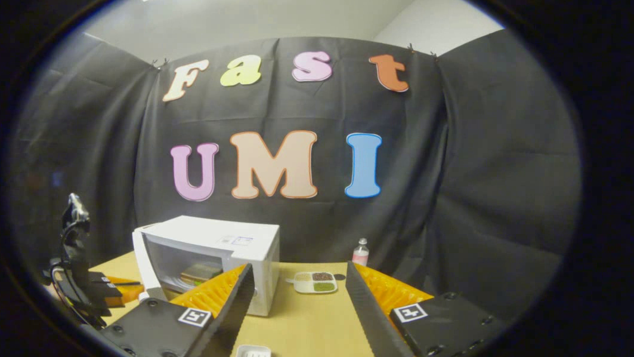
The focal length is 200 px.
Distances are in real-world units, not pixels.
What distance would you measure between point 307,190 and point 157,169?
79.9 centimetres

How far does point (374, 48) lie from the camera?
2.545 ft

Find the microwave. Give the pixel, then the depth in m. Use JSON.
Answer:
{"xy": [213, 254], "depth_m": 0.389}

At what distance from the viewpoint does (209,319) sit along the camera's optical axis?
0.05 metres

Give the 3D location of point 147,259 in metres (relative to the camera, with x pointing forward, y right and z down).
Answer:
(0.346, -0.500, 0.274)

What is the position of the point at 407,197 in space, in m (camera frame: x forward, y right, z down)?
(0.786, 0.409, 0.094)

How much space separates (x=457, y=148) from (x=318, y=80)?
716mm

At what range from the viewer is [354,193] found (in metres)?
0.79

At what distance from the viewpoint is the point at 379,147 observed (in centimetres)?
78.1

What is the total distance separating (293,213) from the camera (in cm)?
77.8

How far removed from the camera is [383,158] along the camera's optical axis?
784 millimetres

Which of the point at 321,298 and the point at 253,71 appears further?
the point at 253,71

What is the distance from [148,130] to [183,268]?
877mm

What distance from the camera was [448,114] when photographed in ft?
2.31

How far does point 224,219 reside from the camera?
0.77m

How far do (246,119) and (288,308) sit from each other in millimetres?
847
